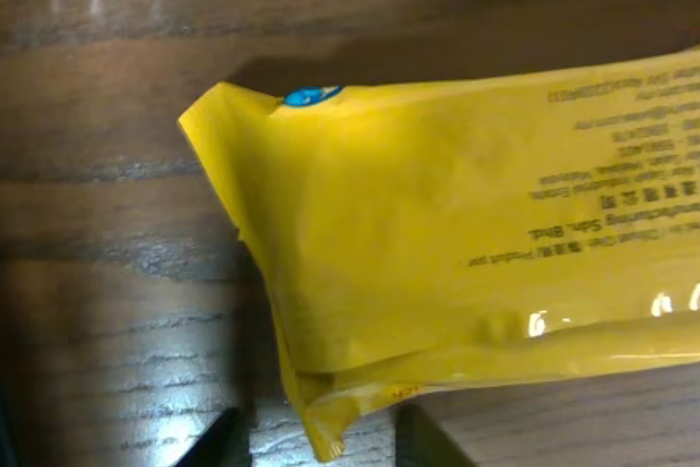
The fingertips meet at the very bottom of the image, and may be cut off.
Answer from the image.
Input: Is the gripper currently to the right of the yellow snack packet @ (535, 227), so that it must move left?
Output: no
